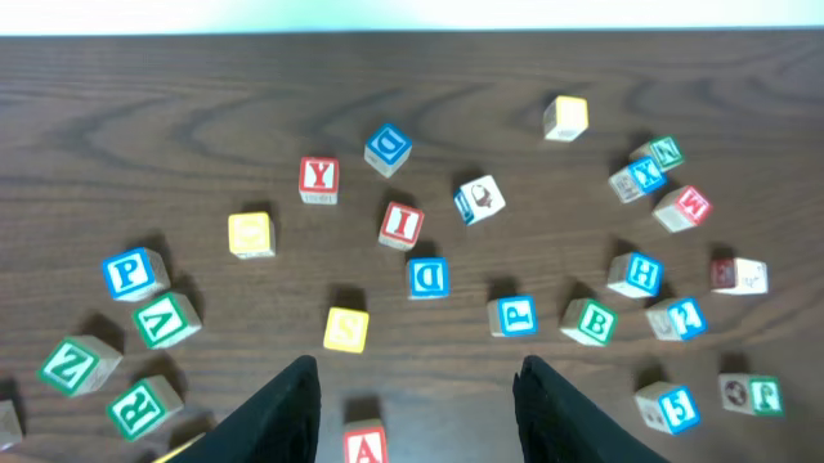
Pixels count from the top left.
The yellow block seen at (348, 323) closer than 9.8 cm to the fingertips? Nope.
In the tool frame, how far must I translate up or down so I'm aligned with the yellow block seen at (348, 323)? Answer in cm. down: 13.0
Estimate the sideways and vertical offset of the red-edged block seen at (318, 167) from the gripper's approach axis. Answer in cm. left: 7.8, down: 3.1
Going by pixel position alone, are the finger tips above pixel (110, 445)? Yep.
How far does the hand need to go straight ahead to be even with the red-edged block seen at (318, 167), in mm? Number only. 259
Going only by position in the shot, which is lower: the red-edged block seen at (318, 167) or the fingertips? The fingertips.
